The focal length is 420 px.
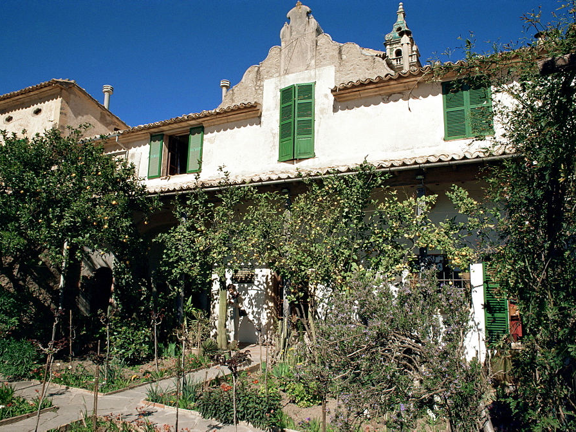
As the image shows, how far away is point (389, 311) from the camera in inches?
154

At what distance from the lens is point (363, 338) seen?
3.87 metres

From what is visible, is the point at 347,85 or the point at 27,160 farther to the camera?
the point at 347,85

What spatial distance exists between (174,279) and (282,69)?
6135 millimetres

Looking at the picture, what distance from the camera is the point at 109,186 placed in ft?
29.2

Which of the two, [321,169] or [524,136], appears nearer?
[524,136]

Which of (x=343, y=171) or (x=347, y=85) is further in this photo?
(x=347, y=85)

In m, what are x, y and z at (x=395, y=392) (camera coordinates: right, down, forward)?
(0.94, 1.54, 3.64)

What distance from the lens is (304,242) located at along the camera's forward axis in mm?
7963

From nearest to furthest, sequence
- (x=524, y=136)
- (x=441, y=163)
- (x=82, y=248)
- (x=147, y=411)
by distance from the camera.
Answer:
(x=524, y=136), (x=147, y=411), (x=441, y=163), (x=82, y=248)

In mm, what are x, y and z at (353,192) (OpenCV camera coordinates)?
(1194, -433, 7594)

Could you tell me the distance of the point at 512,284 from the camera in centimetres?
388

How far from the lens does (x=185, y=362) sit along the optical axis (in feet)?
27.0

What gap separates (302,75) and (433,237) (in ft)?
20.0

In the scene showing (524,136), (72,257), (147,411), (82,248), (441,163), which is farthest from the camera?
(72,257)

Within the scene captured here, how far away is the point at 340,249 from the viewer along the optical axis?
294 inches

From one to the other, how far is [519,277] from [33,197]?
27.6 feet

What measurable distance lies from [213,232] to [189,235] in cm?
55

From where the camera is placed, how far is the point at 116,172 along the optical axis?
364 inches

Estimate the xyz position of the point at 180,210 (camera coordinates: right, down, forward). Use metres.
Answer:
(-2.38, -0.13, 9.37)

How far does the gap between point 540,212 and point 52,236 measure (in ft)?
26.3

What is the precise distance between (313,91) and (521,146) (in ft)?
23.9

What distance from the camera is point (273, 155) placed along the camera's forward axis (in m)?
10.8
